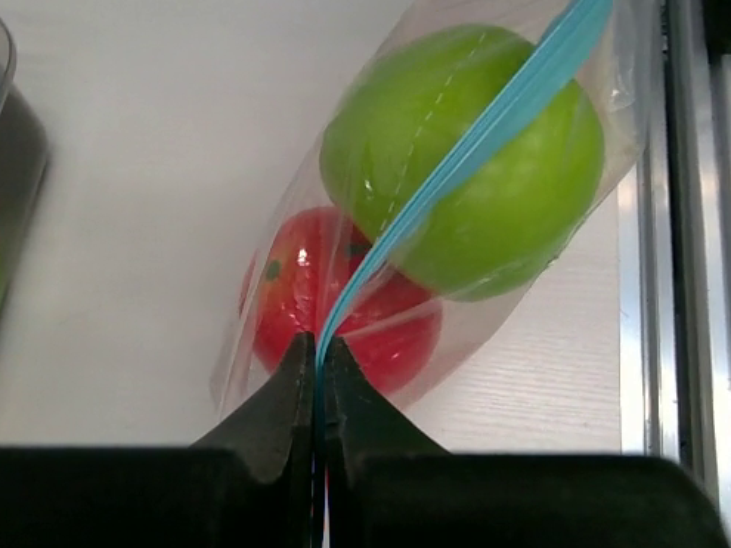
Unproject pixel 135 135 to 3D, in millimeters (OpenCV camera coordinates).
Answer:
(-151, -91, 369)

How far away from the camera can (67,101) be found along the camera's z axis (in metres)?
0.38

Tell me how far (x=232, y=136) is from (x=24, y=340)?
17.8 centimetres

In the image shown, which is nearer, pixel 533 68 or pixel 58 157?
pixel 533 68

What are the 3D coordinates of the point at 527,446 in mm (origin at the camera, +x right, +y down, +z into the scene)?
(83, 89, 300)

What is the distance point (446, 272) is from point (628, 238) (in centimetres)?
21.9

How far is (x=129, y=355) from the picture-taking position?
0.33 metres

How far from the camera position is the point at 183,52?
386mm

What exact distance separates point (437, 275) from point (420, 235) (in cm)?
1.4

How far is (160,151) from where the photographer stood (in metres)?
0.36

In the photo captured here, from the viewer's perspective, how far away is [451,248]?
0.15 m

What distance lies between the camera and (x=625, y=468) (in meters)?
0.03

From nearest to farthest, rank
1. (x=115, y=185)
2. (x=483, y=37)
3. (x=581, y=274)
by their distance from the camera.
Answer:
(x=483, y=37) → (x=581, y=274) → (x=115, y=185)

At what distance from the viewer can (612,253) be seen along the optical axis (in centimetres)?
33.0

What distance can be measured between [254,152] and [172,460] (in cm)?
34.4

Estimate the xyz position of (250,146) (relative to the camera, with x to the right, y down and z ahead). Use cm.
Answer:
(-7.3, -8.0, 36.1)

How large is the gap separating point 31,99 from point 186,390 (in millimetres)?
236

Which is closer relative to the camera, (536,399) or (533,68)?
(533,68)

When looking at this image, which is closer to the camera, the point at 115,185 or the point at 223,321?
the point at 223,321

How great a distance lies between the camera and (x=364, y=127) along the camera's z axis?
0.16 metres

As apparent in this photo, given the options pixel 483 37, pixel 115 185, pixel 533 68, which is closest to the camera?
pixel 533 68

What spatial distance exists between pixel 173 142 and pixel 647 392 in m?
0.31

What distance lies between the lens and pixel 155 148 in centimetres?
36.5
